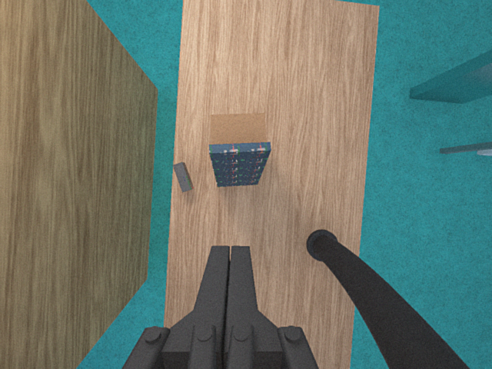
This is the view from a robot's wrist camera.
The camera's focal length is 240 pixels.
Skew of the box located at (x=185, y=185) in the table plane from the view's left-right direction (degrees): 71
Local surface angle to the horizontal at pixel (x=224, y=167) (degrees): 73
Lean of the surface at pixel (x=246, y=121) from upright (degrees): 90
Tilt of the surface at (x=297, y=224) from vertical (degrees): 90
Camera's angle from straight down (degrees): 5
